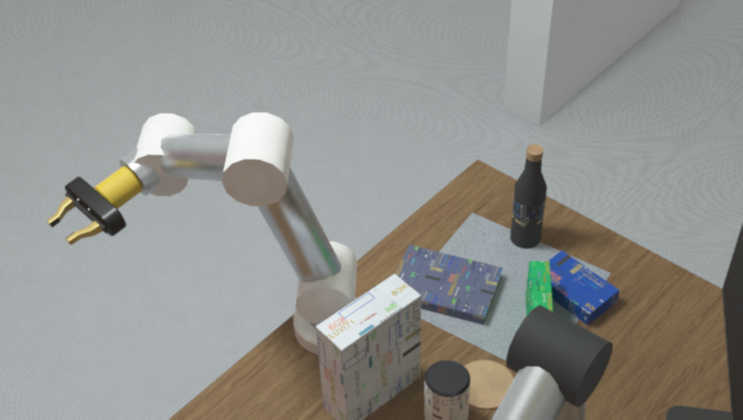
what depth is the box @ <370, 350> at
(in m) 1.69 m
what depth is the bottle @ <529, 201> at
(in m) 1.98 m
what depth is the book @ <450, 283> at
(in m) 1.98 m
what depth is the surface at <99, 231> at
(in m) 1.79 m
